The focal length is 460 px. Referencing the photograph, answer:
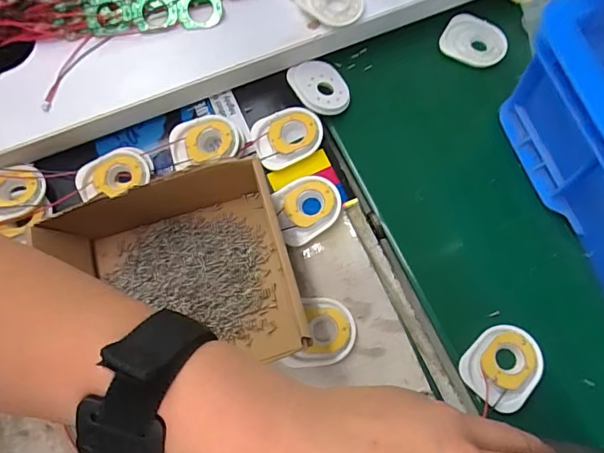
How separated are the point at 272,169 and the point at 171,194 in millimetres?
87

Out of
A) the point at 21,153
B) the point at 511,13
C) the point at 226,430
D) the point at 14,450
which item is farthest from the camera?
the point at 511,13

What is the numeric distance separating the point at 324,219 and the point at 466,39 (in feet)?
0.737

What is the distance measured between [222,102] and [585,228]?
313 millimetres

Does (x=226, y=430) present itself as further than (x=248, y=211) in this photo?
No

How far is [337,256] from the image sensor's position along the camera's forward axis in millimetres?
353

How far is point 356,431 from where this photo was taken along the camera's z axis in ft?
0.566

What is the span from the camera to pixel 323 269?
1.156 feet

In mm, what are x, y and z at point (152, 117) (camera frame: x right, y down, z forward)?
(-129, -94, 396)

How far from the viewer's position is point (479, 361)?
333 mm

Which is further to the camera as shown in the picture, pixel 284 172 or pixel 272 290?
pixel 284 172

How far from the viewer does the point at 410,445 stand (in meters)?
0.167

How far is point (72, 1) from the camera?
389mm

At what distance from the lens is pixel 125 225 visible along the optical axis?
13.88 inches

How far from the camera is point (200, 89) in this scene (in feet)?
1.266

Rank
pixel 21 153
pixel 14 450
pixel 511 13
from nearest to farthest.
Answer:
pixel 14 450 → pixel 21 153 → pixel 511 13

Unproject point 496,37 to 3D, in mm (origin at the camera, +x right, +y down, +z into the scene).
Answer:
(176, -172, 418)

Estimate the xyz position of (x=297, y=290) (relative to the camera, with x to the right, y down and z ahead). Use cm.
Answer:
(-0.3, 4.8, 34.5)

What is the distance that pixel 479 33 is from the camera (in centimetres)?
42.2

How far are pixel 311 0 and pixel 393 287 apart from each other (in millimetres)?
246

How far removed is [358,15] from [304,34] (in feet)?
0.159

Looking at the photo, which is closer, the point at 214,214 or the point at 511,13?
the point at 214,214

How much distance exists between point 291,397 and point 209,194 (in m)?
0.197
